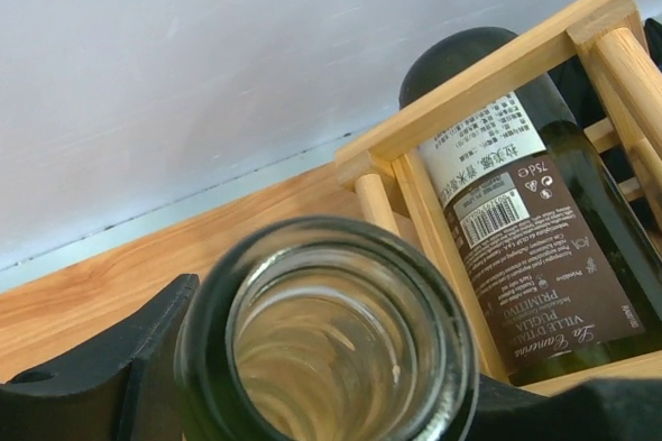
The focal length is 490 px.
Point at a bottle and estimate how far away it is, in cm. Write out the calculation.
Location: (582, 301)
Opposite edges: (476, 291), (627, 203)
Span in the image = √((627 - 476)² + (291 - 203)²) = 175 px
Physical span ≈ 7.0 cm
Depth = focal length × physical span / span in the image = 490 × 7.0 / 175 = 19.6 cm
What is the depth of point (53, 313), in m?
0.35
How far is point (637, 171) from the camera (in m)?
0.24
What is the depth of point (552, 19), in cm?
18.1
